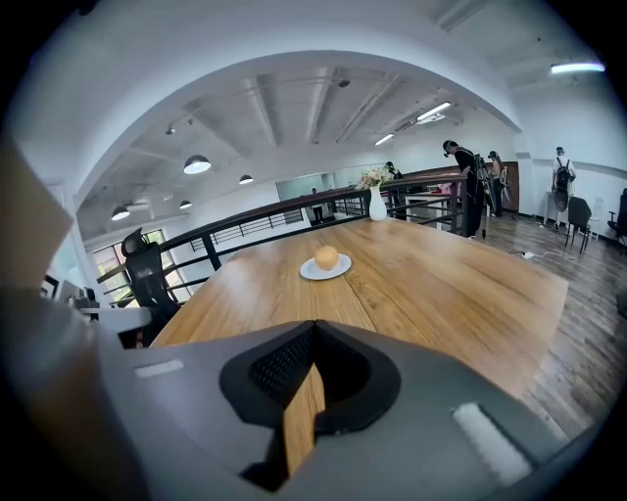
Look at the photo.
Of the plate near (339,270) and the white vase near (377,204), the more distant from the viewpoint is the white vase.
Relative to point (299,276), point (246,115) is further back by 258.8 cm.
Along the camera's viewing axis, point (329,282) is 37.4 cm out.
